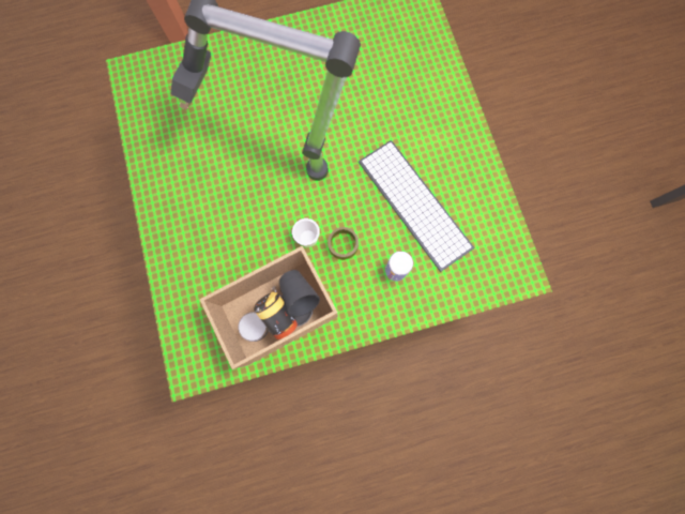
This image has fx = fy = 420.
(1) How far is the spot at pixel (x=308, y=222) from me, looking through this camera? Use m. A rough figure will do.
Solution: 1.3 metres
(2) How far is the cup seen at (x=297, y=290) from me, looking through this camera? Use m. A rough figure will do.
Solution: 1.1 metres
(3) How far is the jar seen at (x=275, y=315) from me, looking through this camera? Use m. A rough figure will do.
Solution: 1.1 metres
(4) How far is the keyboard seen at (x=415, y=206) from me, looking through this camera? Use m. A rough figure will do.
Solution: 1.3 metres
